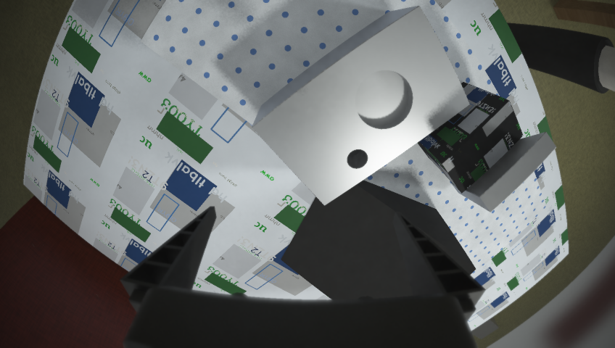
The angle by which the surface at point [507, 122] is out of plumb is 90 deg.
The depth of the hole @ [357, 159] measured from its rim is 0.9 inches.
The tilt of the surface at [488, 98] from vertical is 0 deg.
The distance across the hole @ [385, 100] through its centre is 1.7 inches.
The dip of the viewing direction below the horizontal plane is 61 deg.
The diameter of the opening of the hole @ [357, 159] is 0.7 inches.
